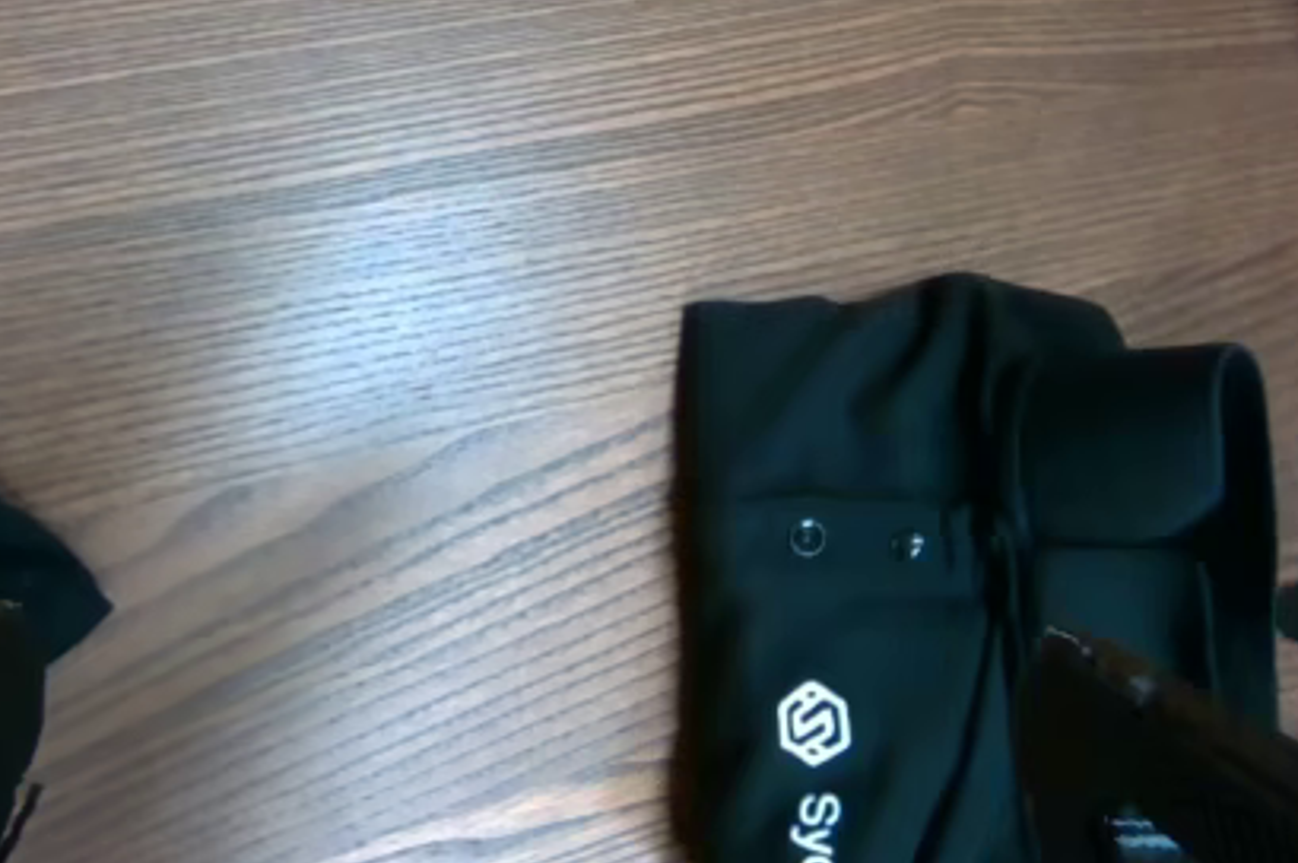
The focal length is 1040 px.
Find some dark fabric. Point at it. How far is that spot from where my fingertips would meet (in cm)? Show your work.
Where the fingertips would meet: pixel (526, 663), depth ≈ 9.5 cm
Dark fabric: pixel (1023, 467), depth ≈ 33.6 cm
Ahead = object depth − fingertip depth = 33.6 − 9.5 = 24.1 cm
Right of the fingertips ≈ 16.0 cm
Down from the fingertips ≈ 2.2 cm
Straight-line distance = √(ahead² + right² + down²) = √(24.1² + 16.0² + 2.2²) = 29.0 cm
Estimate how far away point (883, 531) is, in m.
0.336
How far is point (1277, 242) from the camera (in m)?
0.450
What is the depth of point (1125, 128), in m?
0.434
